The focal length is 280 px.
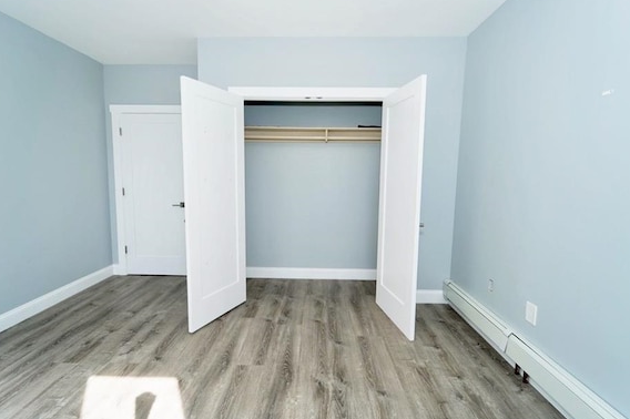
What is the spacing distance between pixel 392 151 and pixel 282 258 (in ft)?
6.13

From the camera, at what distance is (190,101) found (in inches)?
86.2

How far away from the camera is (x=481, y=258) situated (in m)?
2.44

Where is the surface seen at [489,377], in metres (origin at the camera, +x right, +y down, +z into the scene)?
(1.16, 1.12, 1.95)

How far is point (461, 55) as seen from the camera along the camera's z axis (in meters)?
2.72

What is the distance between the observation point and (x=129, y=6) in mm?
2159

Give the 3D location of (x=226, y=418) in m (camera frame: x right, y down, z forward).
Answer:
(-0.49, 1.15, 1.58)

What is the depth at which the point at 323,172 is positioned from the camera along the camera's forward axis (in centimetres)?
342

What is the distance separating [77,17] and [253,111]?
172 centimetres

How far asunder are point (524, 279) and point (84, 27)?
4171 millimetres

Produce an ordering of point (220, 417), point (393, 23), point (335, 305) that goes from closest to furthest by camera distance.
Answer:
1. point (220, 417)
2. point (393, 23)
3. point (335, 305)

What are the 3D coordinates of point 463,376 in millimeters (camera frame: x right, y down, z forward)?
(991, 1118, 1952)

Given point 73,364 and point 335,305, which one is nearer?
point 73,364

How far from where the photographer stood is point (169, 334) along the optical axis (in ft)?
7.81

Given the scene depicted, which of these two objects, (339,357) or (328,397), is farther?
(339,357)

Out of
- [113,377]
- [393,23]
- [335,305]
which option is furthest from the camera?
[335,305]

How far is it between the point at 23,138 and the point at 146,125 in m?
1.17

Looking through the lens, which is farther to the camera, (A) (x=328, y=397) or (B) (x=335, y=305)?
(B) (x=335, y=305)

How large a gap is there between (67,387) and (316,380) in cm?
157

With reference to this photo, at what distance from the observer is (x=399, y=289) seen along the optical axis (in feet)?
8.17

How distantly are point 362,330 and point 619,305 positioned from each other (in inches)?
64.0

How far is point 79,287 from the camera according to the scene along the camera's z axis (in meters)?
3.14

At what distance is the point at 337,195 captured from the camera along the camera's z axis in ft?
11.4
